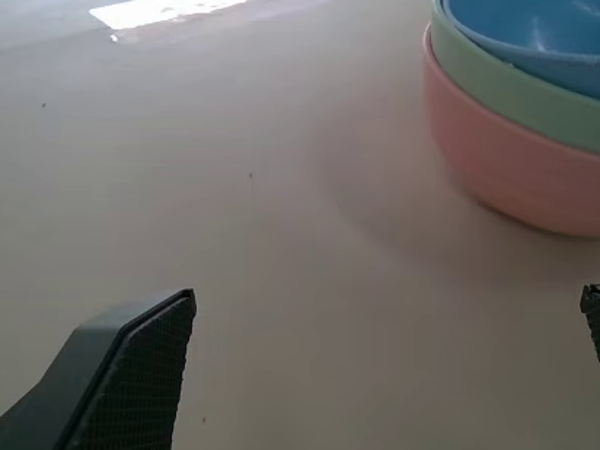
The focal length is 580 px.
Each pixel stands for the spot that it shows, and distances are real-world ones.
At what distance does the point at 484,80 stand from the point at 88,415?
6.39 inches

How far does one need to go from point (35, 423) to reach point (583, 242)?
0.682 ft

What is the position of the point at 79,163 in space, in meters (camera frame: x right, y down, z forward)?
(-0.089, -0.024, 0.239)

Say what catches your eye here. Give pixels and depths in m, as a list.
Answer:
- green bowl (570,117): 0.171 m
- pink bowl (558,181): 0.187 m

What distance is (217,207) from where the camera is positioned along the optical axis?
0.733ft

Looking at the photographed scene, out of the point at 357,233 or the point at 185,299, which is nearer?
the point at 185,299

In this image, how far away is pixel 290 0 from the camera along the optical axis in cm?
37.9

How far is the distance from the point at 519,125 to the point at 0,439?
16.9cm

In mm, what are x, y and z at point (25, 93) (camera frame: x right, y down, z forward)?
(-128, -61, 279)

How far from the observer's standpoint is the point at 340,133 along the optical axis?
266mm

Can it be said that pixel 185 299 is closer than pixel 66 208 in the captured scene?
Yes

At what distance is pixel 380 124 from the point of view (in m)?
0.273

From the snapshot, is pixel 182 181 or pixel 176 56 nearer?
pixel 182 181

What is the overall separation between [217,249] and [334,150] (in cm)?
7.9

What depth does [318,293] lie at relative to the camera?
0.192 m

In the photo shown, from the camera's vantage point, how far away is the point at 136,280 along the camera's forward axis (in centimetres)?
19.1

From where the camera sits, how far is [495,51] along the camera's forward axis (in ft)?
0.584

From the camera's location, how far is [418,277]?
7.86 inches
